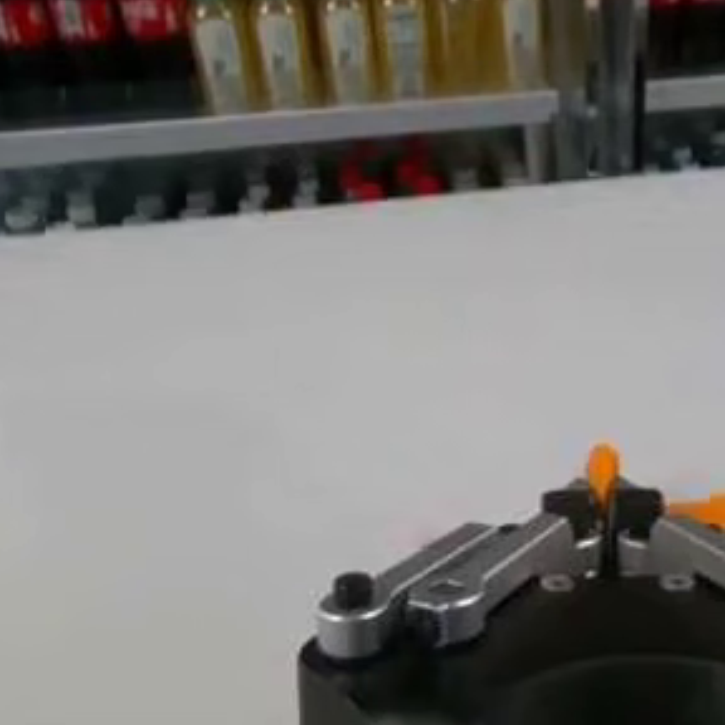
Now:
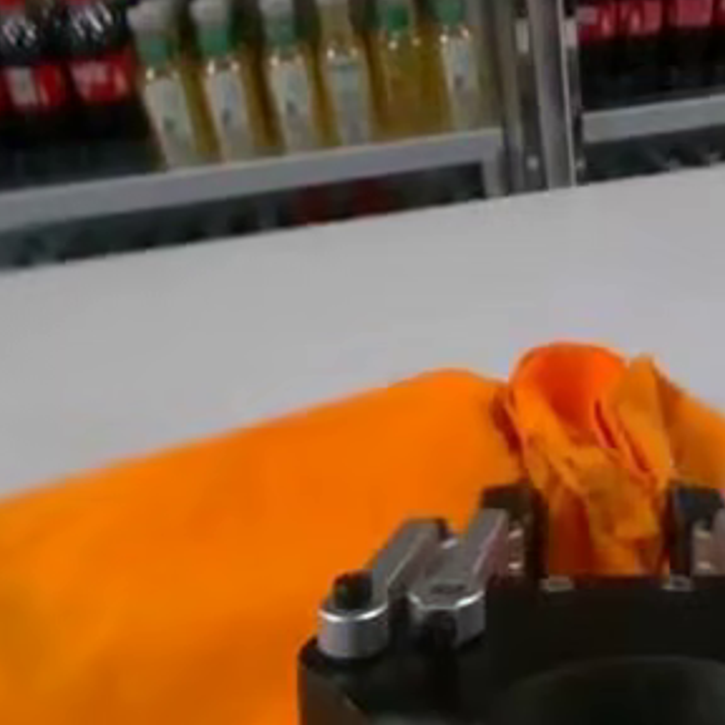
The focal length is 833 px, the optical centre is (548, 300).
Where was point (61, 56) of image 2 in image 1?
out of view
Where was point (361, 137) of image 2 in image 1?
[414, 91]
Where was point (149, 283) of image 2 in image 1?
[238, 252]
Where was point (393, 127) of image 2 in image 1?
[448, 83]
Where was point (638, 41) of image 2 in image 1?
[703, 9]
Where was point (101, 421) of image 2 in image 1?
[217, 412]
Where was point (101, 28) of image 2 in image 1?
out of view
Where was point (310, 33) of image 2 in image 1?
out of view
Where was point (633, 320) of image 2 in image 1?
out of view
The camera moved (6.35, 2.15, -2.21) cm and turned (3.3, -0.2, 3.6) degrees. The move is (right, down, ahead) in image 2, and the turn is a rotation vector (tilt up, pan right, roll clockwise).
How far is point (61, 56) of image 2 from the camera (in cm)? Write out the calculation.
Same point in image 1: out of view, so can't triangulate
Estimated depth ≈ 96.4 cm
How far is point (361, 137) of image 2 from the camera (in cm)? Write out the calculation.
Same point in image 1: (414, 91)
Lens distortion: small
With the camera's turn undone = (414, 91) rotated by (-3.3, 0.2, -3.6) degrees = (407, 150)
Shift in x = 407 - 361 = 46 px
Pixels from centre = 407 - 548 = -141 px
Depth = (focal length × move right - pixels from centre × move ahead) / shift = (833 × 6.35 - (-141) × (-2.21)) / 46 = (5289.55 - 311.61) / 46 = 4977.94 / 46 = 108.2 cm
